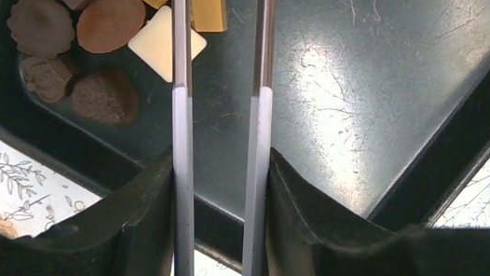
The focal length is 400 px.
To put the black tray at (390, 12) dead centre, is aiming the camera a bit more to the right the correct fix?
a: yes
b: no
a: yes
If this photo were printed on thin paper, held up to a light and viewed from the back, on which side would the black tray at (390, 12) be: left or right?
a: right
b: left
b: left
